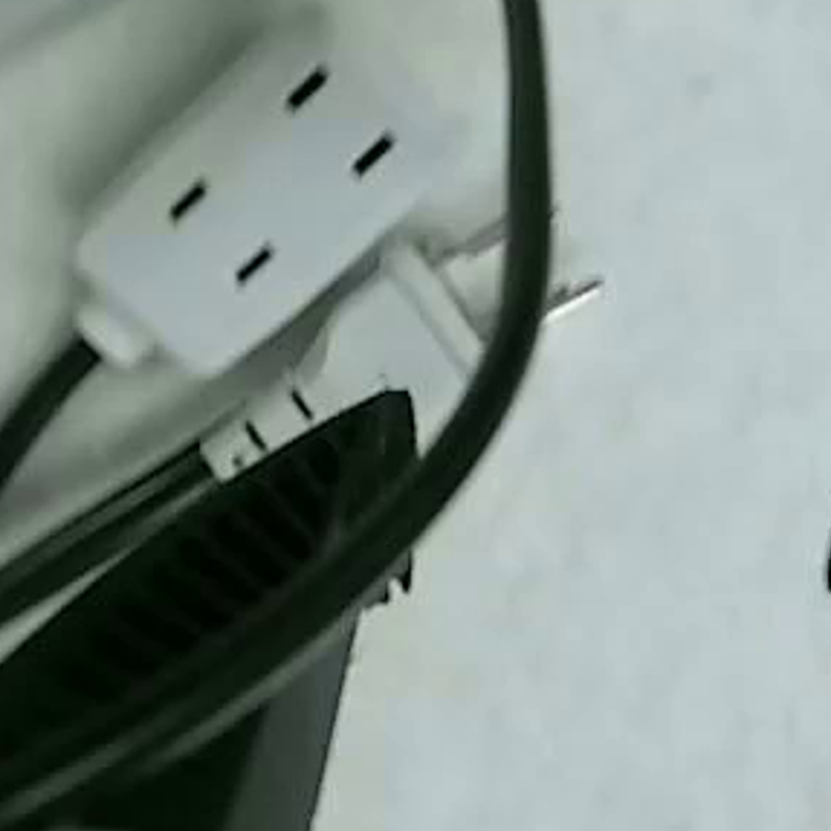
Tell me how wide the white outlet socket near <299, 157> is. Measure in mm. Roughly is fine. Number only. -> 30
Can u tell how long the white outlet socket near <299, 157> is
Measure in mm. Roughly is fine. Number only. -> 57
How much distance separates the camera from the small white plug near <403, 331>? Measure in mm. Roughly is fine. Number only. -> 197
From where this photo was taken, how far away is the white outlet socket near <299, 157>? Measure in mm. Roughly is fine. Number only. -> 179
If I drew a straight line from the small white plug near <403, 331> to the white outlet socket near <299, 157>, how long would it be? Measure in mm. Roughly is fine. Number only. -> 34
